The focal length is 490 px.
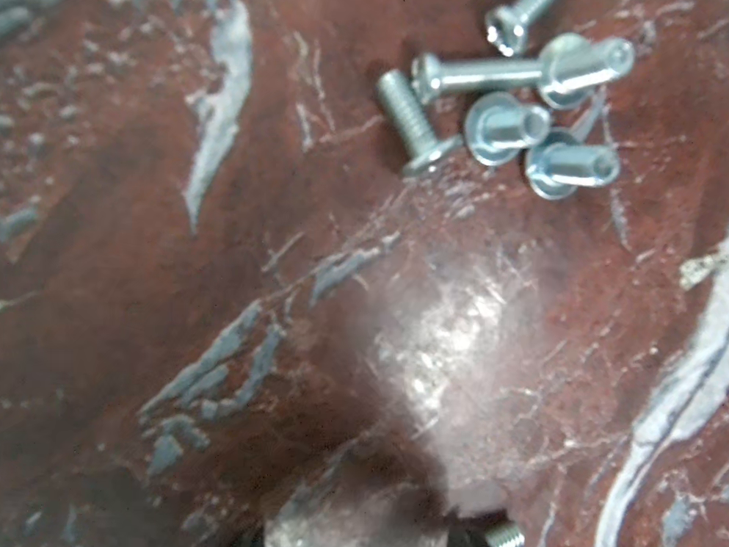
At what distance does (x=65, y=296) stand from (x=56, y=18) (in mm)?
40

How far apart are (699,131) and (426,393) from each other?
0.07 m

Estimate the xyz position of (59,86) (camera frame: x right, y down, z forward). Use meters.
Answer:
(-0.047, -0.027, 0.075)

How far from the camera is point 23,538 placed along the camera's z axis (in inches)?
3.45

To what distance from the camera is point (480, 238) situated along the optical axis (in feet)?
0.31

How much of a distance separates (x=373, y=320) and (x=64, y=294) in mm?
53

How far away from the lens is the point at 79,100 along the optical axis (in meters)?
0.08

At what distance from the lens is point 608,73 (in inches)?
3.32

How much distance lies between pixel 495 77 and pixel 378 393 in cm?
5.7

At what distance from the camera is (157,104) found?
0.255 ft

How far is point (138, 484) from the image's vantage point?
0.295 ft

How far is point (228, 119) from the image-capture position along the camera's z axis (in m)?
0.08

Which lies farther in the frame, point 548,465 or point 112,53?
point 548,465

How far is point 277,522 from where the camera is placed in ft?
0.32

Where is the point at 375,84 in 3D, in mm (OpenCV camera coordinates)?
(2, -30, 84)
